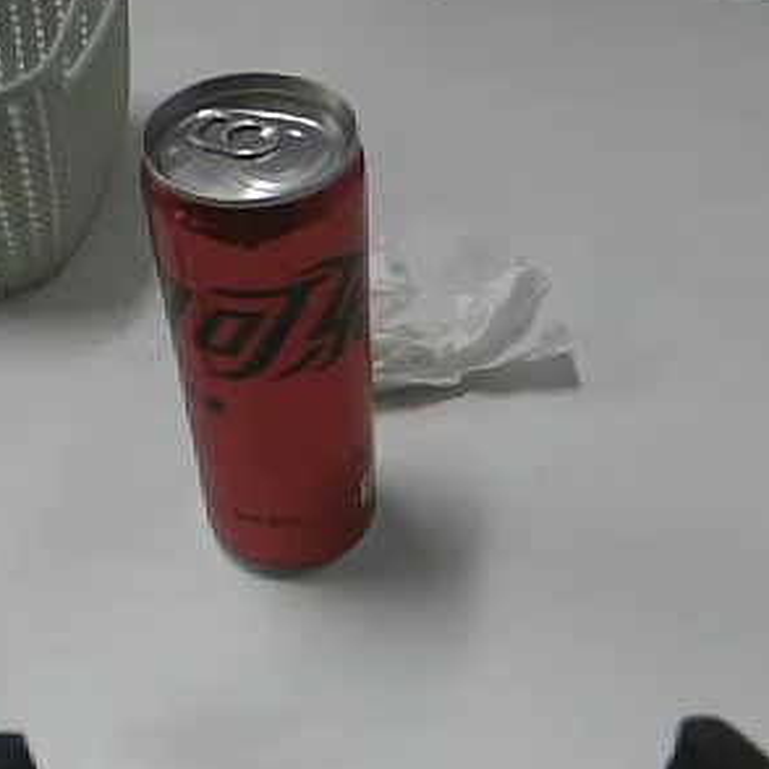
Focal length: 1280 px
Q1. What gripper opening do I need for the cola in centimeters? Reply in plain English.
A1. I'd say 5.3 centimeters.

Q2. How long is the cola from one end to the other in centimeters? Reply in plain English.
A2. 14.7 centimeters end to end.

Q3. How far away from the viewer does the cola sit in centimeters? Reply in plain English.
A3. I'd say 32.2 centimeters.

